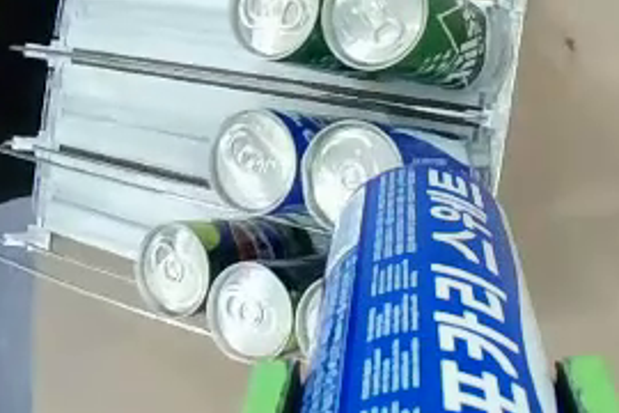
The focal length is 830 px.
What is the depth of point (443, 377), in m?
0.120
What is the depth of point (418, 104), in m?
0.498
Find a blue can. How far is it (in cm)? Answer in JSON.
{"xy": [255, 164], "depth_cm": 38.6}
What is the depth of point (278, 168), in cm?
38.1
